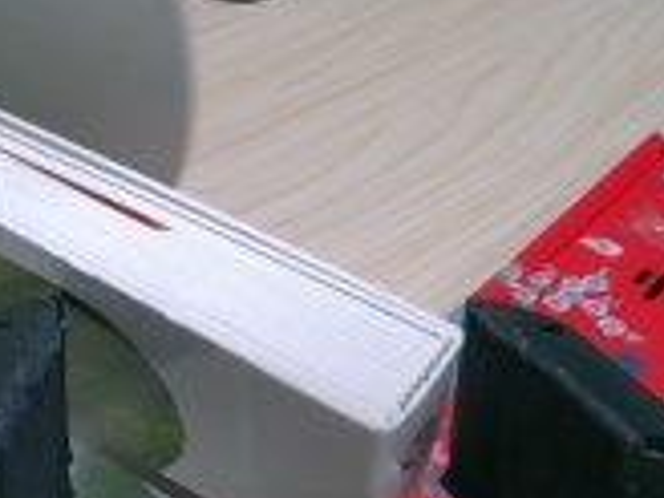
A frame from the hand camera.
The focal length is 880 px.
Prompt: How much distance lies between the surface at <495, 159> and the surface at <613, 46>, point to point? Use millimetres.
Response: 130

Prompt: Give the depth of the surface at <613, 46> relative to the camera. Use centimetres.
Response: 45.2

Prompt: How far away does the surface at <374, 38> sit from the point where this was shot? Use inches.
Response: 17.1

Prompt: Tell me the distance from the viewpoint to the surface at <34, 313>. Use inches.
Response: 3.4

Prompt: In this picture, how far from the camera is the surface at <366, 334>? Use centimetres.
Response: 8.4

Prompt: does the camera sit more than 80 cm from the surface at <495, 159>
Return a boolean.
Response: False

